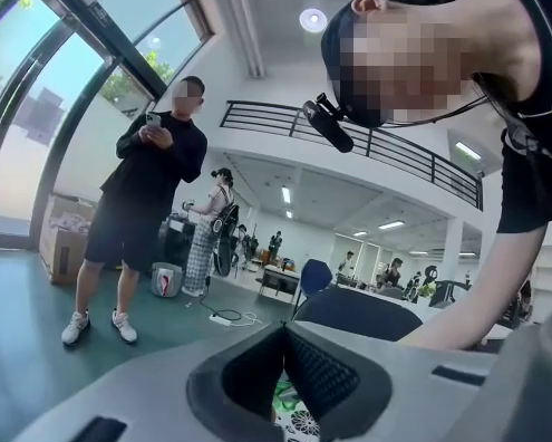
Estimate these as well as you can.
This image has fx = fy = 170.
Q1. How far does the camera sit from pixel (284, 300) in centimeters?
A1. around 254.8 cm

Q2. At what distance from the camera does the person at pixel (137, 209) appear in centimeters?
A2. around 74.7 cm

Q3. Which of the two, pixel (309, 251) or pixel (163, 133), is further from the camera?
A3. pixel (309, 251)

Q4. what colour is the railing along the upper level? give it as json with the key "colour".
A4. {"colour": "black"}

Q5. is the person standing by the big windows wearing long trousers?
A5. no, they're wearing dark shorts.

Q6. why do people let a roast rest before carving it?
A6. resting lets the juices settle back into the meat so less runs out when it's cut.

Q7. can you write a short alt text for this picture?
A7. a wide-angle view from a gripper in a bright indoor workspace, with one person leaning in close and others standing further back.

